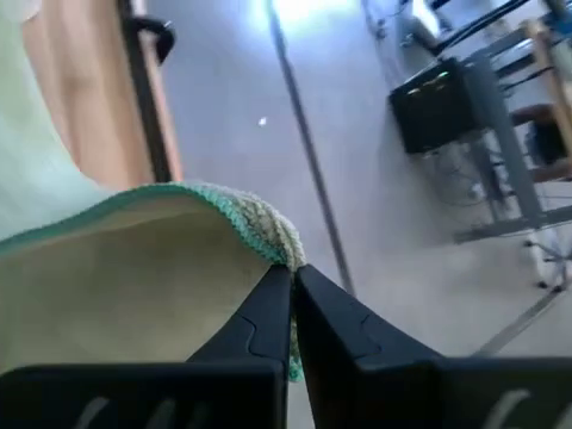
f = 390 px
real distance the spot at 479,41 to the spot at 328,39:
1.49 meters
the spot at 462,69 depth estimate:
2.59 meters
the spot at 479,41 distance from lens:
3.28 meters
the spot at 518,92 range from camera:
2.71 meters
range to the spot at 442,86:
2.64 meters
